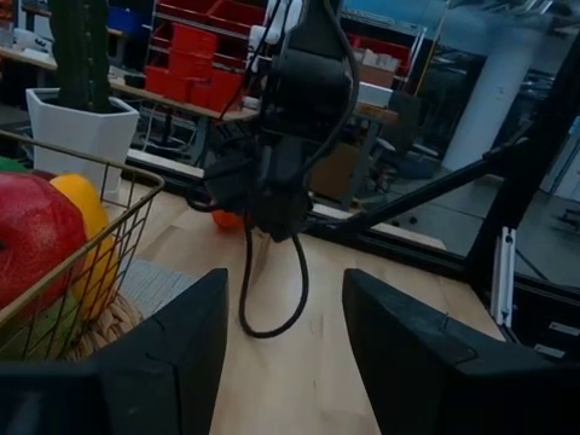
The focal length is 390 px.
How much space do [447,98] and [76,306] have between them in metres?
5.60

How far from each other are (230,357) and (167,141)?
336.1cm

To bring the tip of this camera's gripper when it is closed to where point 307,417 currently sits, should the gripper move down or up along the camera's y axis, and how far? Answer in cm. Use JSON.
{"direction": "down", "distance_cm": 14.3}

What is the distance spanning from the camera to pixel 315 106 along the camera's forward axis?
0.38 m

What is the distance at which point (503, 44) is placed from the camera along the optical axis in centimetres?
494.3

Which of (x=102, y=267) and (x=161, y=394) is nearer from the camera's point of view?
(x=161, y=394)

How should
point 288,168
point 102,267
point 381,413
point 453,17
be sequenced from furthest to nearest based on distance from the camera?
point 453,17, point 288,168, point 102,267, point 381,413

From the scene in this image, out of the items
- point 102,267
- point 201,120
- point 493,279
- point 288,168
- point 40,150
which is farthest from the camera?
point 201,120

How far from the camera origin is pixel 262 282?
49.3cm

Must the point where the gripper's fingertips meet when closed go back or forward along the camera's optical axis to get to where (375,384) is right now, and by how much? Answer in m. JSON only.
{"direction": "back", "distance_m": 0.022}

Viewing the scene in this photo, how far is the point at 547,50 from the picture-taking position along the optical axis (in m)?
4.94

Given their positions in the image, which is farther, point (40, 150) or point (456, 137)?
point (456, 137)

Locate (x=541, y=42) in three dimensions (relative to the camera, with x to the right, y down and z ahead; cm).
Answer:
(298.3, -208.0, 492.2)

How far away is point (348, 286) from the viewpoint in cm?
10.3

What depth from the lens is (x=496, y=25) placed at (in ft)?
16.11

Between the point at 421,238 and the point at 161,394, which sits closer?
the point at 161,394

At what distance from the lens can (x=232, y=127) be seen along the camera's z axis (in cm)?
50.7

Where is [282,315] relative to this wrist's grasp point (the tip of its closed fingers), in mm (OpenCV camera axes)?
(-10, 91, 329)

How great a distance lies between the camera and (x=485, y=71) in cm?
502.9

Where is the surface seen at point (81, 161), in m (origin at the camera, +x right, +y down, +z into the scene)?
(-0.276, -0.074, 0.494)

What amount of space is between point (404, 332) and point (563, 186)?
20.129 feet

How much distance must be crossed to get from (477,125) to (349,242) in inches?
205.17

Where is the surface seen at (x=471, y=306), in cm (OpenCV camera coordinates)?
(26.8, 13.2, 60.3)

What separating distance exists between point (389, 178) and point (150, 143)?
2218 mm

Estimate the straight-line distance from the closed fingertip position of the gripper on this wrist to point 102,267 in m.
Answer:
0.20

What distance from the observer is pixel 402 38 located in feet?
12.94

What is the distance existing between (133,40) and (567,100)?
12.135 feet
